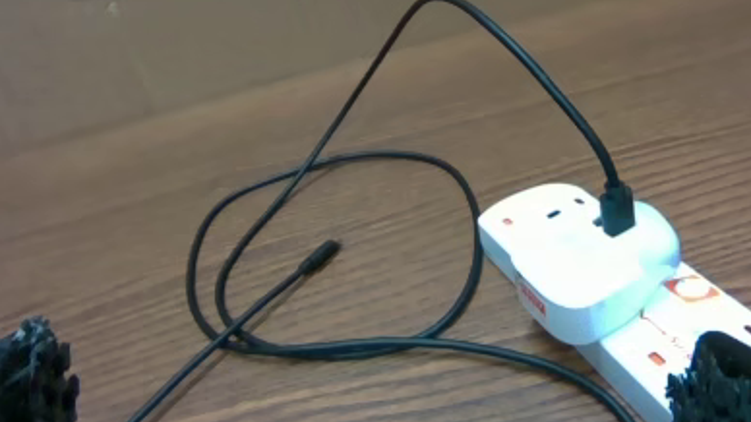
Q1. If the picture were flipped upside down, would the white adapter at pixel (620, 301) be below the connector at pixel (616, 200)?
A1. No

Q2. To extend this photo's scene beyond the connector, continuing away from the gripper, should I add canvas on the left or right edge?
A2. Right

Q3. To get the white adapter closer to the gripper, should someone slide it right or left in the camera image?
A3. Left

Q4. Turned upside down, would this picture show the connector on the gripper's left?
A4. Yes

